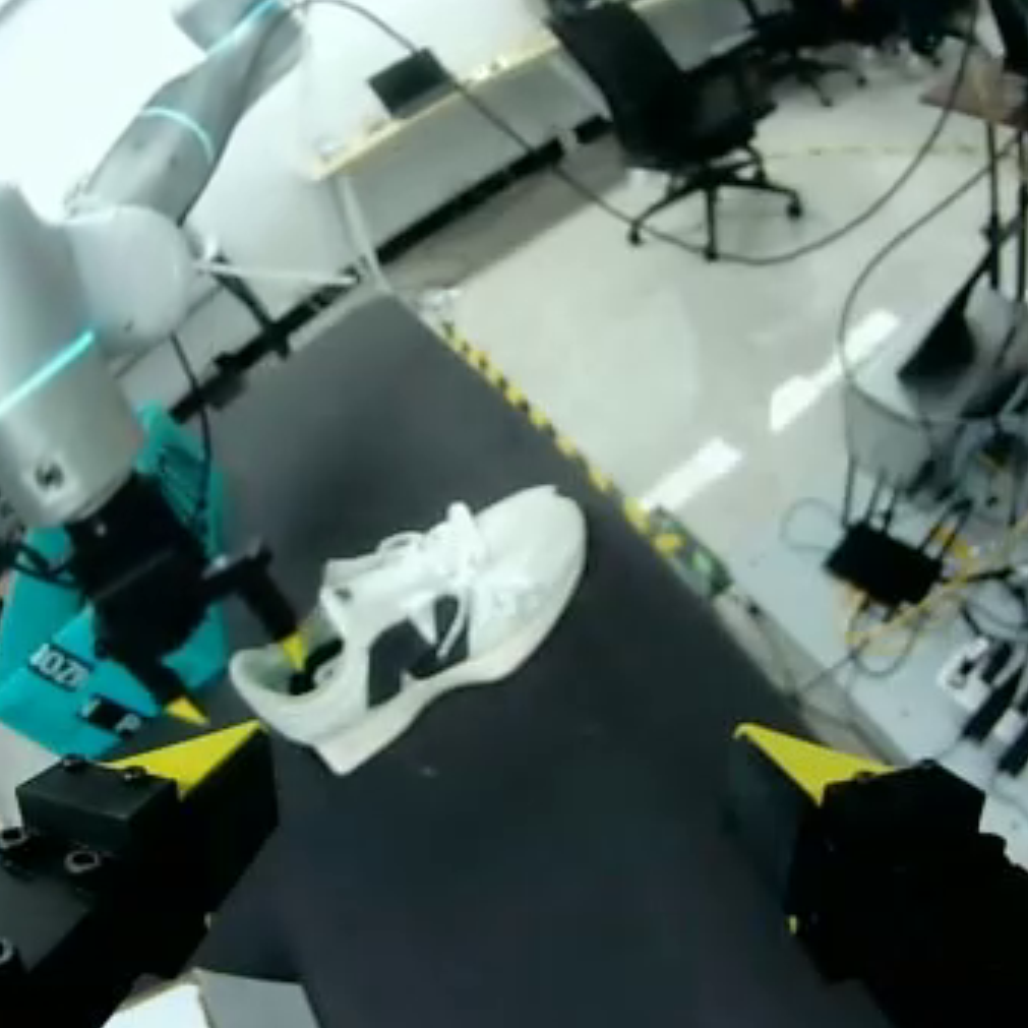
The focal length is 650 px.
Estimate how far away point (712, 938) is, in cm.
28.6
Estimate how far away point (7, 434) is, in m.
0.259
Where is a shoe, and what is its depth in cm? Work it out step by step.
Location: (437, 611)
Edges: (379, 551), (459, 684)
Size in pixels = sqrt((459 - 379)^2 + (684 - 551)^2) = 155 px
Physical size ≈ 11.6 cm
Depth = focal length * physical size / size in pixels = 650 * 11.6 / 155 = 48.6 cm
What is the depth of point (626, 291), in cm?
213.8
